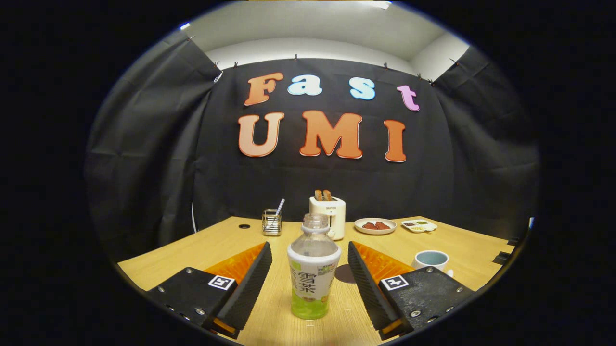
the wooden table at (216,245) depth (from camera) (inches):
14
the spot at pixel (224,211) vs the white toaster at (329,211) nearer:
white toaster at (329,211)
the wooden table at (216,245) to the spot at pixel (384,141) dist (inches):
38
